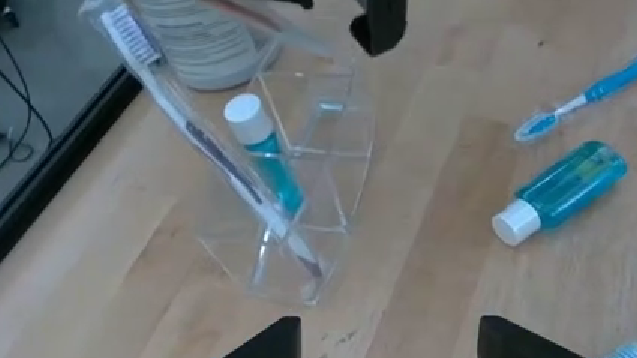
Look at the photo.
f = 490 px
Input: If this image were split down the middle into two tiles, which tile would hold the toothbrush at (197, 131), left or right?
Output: left
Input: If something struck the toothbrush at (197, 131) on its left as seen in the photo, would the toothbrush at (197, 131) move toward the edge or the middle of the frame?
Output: the middle
